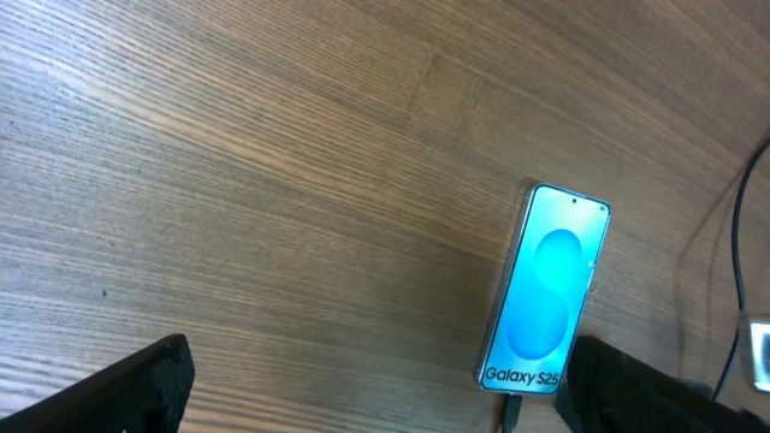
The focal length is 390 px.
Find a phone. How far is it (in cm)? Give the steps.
Position in the image: (566, 217)
Opposite edges: (512, 392), (572, 193)
Apparent size = √((572 - 512)² + (392 - 193)²) = 208 px
Physical size ≈ 14.5 cm
Distance from the camera = focal length × physical size / apparent size = 390 × 14.5 / 208 = 27.2 cm
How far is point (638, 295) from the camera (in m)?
0.312
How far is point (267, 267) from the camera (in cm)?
21.6
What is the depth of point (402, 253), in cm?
24.0
